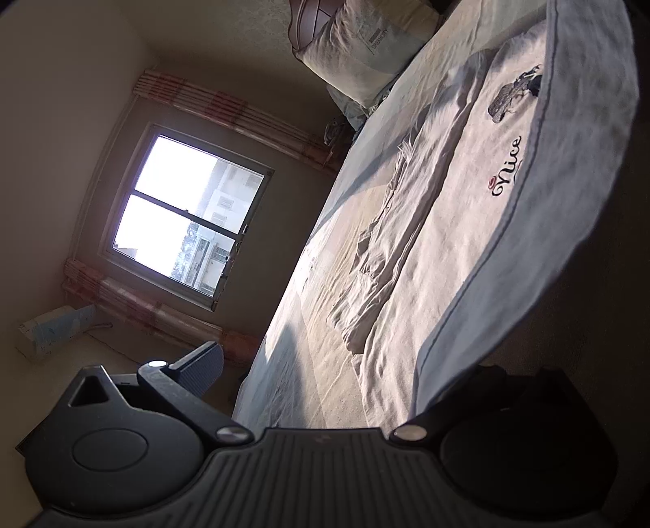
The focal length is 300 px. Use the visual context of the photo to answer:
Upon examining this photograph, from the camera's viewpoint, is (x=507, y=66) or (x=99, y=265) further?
(x=99, y=265)

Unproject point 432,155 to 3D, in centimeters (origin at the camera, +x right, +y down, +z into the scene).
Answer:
(14.9, -16.0, 36.9)

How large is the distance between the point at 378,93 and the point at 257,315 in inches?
83.60

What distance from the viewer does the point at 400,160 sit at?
0.49 meters

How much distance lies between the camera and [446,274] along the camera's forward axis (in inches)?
9.56

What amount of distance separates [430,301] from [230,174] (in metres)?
2.74

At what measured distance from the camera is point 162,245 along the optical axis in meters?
2.66

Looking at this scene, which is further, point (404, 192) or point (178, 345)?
point (178, 345)

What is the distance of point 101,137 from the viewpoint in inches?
82.42

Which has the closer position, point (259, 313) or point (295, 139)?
point (295, 139)

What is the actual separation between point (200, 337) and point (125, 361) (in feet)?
2.57

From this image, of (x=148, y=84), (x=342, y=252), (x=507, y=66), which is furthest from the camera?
(x=148, y=84)

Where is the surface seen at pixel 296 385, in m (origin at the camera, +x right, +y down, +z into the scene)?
(-0.047, 0.205, 0.533)

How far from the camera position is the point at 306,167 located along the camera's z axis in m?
2.55

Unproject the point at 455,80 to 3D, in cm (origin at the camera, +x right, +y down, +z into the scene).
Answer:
(20.7, -30.2, 36.7)

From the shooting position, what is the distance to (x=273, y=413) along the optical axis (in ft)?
2.02

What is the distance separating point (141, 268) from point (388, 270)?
114.39 inches

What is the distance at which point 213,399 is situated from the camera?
245.5 cm

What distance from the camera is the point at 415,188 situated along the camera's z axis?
1.270ft

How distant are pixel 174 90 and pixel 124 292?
194.6 centimetres

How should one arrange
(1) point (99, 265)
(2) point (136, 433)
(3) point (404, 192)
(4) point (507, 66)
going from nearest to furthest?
(2) point (136, 433)
(4) point (507, 66)
(3) point (404, 192)
(1) point (99, 265)

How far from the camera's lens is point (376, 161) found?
69.6 cm

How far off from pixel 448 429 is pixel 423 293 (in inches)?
8.52
